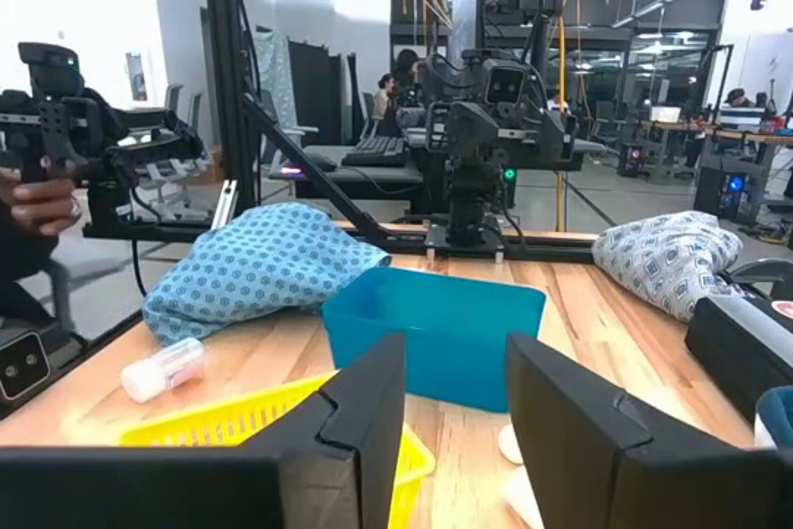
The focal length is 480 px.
(1) The teal bin located at (457, 315) or the basket located at (219, 425): which is closer to the fingertips of the gripper?
Solution: the basket
(2) Relative to the light-blue cloth located at (265, 265), is the basket located at (219, 425) farther from or closer to the camera?
Solution: closer
(3) Horizontal direction for moving the small vial to the teal bin located at (457, 315)? (left/right)
Solution: right
(4) The teal bin located at (457, 315) stays where it is. Does the light-blue cloth located at (265, 265) need to be moved left or right to reach it?
Solution: right
(5) Up or down: where is the light-blue cloth located at (265, 265) in the image relative to the basket located at (219, 425)?
Solution: up
(6) To get to the light-blue cloth located at (265, 265), does the small vial need to travel up or down in the frame?
Solution: up
